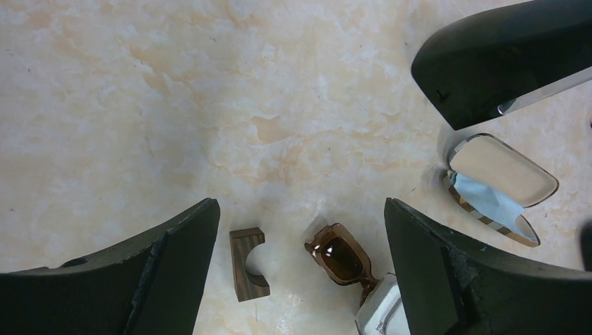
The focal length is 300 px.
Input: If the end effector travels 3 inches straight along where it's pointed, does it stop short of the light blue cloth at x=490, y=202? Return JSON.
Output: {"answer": true}
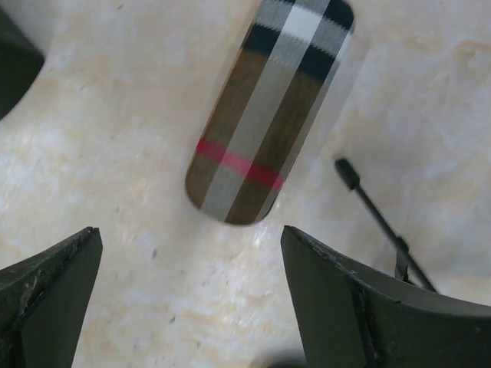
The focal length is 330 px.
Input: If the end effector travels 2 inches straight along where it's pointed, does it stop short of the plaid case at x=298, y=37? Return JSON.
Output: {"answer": true}
